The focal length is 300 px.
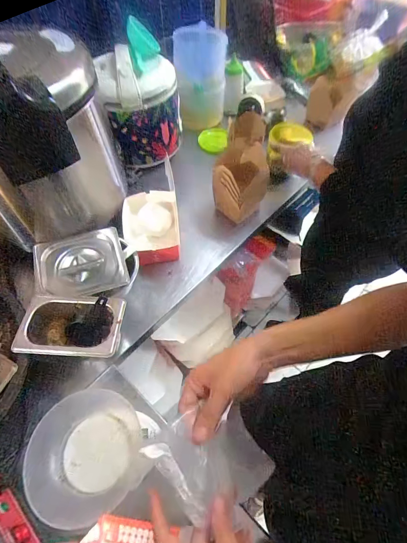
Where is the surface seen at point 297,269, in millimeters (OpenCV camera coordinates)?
(443, -11, 1410)

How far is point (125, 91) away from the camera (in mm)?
728

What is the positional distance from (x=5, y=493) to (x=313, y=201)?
1.256m

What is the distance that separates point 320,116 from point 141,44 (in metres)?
0.573

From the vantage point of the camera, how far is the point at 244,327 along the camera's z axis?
146.7cm

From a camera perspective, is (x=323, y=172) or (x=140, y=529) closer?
(x=140, y=529)

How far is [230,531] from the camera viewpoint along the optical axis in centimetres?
30.4

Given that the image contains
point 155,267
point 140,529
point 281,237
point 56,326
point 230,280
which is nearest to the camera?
point 140,529

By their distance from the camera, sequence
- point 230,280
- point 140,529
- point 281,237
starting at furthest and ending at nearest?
1. point 281,237
2. point 230,280
3. point 140,529

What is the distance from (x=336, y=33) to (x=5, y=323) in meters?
1.480

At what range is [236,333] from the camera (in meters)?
1.435

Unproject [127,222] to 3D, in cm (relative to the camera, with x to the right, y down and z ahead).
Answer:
(-19.0, -12.2, 75.0)

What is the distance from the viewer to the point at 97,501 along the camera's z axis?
0.426m

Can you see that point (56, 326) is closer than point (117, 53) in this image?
Yes

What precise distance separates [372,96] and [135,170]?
0.581 m

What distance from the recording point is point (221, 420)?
1.161 ft

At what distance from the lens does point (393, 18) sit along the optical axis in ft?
3.749

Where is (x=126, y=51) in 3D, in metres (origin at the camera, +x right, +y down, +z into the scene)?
(-0.167, -0.480, 0.652)

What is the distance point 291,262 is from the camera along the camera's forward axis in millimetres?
1391

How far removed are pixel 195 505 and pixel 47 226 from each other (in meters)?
0.557

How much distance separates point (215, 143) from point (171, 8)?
1.097 feet

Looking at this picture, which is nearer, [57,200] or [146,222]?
[57,200]

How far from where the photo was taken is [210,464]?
13.43 inches
